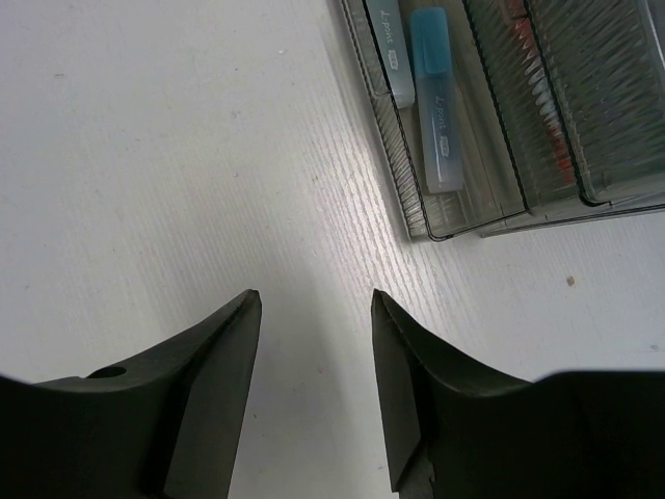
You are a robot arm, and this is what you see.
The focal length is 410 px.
From this vantage point, how far off is the surface at (155, 21)?
27.5 centimetres
What's the front-to-back distance from the surface at (168, 391) to the surface at (447, 69), relative to the camera?
18.7 centimetres
Camera distance of the surface at (26, 185)?
27.2 centimetres
Give me the range from the camera to the surface at (149, 45).
27.5 centimetres
Calculate the distance from the surface at (445, 51) to the surface at (149, 45).
19.8 centimetres
